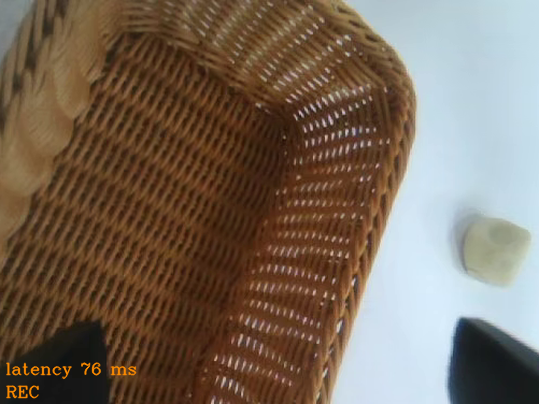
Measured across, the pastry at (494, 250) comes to 5.4 cm.
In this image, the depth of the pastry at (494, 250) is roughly 48.2 cm.
